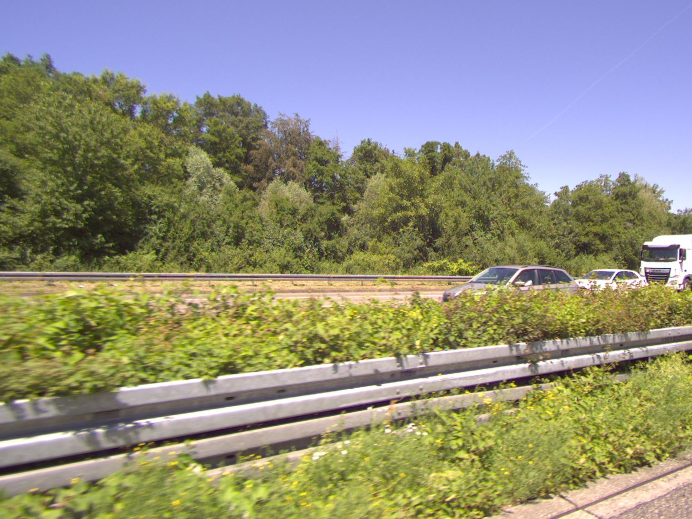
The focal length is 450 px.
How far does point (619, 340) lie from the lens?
15.9ft

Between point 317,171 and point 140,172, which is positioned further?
point 317,171

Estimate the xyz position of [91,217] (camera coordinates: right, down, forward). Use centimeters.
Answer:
(-1170, -188, 2176)

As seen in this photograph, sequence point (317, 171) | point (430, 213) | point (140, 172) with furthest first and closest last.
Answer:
point (317, 171) > point (430, 213) > point (140, 172)

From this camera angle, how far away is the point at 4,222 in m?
20.3

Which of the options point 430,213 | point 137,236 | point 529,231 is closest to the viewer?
point 137,236

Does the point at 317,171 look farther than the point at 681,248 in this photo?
Yes

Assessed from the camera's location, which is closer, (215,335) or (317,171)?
(215,335)

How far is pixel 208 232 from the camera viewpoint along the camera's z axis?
2580 centimetres

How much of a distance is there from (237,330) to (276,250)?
22691 millimetres

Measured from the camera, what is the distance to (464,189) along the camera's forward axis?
120 ft

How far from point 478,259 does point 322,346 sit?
101ft

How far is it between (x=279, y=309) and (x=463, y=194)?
32489 millimetres

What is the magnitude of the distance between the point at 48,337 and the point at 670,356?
5.99 m

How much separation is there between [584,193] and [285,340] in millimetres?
52210

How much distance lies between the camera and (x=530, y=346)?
160 inches

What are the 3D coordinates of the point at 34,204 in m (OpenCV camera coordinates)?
(-13.11, -2.25, 20.08)

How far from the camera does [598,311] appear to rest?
4.62 meters

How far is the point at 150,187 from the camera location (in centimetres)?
2465

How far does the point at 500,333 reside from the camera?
3.93 meters

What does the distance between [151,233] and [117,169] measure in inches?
141

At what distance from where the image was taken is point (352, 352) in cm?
330

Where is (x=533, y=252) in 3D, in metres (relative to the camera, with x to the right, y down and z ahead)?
(15.07, -0.52, 34.62)
